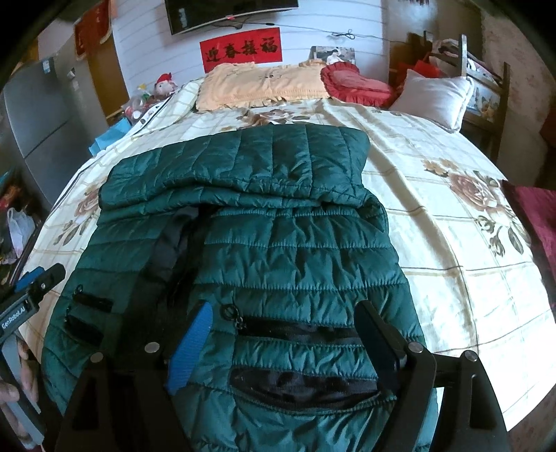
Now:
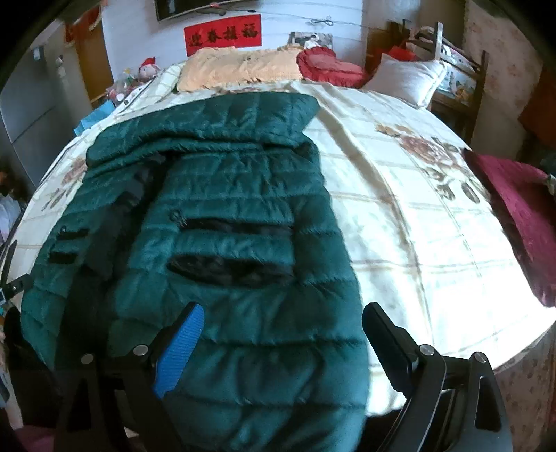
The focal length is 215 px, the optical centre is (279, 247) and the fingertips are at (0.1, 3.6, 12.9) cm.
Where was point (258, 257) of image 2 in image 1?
[341, 373]
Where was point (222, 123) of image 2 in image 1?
[270, 172]
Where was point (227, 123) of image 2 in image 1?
[276, 172]
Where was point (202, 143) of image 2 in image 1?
[245, 197]
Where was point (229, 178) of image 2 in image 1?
[290, 256]
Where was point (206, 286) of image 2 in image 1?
[286, 409]
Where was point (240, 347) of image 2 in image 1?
out of view
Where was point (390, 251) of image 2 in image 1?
[456, 334]
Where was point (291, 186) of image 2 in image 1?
[368, 272]
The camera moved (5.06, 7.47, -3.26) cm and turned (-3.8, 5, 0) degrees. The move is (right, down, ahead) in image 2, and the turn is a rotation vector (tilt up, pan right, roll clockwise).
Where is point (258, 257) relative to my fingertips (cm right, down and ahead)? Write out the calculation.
Same point in image 1: (341, 373)
Lens distortion: too large to triangulate
Estimated depth ≈ 17.3 cm
Right of the camera = (x - centre x) × depth / focal length = (258 - 279) × 17.3 / 215 = -1.7 cm
Down from the camera = (y - centre y) × depth / focal length = (257 - 247) × 17.3 / 215 = 0.8 cm
From the fingertips = (right, down, depth) - fingertips = (-1.7, 0.8, 17.3) - (0.1, 3.6, 12.9) = (-1.8, -2.8, 4.4) cm
Is that point where the fingertips would close? no
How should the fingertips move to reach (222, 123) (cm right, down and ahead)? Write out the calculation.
Same point in image 1: (270, 172)
Lens distortion: too large to triangulate
Estimated depth ≈ 26.0 cm
Right of the camera ≈ -8.1 cm
Down from the camera ≈ -17.5 cm
From the fingertips = (right, down, depth) - fingertips = (-8.1, -17.5, 26.0) - (0.1, 3.6, 12.9) = (-8.2, -21.1, 13.1) cm
Is that point where the fingertips would close? no
